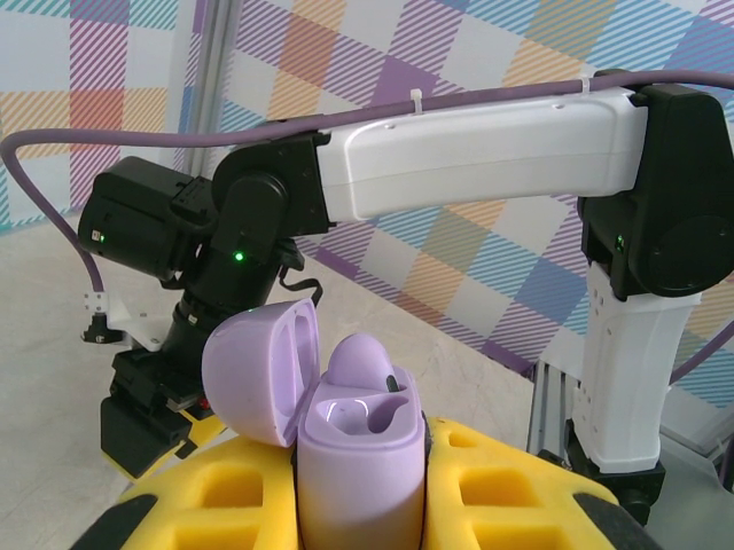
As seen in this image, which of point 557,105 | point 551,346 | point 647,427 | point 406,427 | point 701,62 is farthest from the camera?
point 551,346

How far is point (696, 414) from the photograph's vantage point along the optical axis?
0.702m

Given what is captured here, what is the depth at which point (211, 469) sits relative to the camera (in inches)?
2.80

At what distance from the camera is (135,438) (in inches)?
11.85

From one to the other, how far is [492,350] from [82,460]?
2.064 feet

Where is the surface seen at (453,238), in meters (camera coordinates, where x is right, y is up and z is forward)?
(0.155, 0.063, 0.753)

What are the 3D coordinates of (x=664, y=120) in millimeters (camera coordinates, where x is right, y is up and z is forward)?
(155, 79, 226)

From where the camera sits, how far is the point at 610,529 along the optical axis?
57 millimetres

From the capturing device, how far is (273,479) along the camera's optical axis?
0.225ft

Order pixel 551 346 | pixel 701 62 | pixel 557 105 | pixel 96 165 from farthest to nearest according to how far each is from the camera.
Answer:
pixel 551 346 → pixel 96 165 → pixel 701 62 → pixel 557 105

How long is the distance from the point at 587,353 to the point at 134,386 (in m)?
0.347

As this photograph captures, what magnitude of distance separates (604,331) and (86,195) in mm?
731

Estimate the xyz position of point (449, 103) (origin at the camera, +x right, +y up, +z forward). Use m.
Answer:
(0.052, 0.102, 0.265)

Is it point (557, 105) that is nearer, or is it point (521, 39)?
point (557, 105)

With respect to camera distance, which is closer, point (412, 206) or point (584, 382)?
point (412, 206)

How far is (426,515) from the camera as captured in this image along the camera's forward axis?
6.7 cm

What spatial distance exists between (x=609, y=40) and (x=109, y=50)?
671 millimetres

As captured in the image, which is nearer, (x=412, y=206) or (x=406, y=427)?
(x=406, y=427)

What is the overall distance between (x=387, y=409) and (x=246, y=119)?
32.93 inches

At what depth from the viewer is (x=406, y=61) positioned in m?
0.680

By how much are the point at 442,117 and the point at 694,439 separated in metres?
0.762

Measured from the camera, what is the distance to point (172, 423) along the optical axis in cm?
30.2

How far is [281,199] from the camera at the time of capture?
0.252 m
